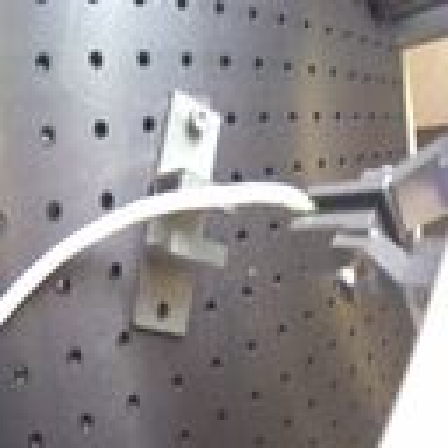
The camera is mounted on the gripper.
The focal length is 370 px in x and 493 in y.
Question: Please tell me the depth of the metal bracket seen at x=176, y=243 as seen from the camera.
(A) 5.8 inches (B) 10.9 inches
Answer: A

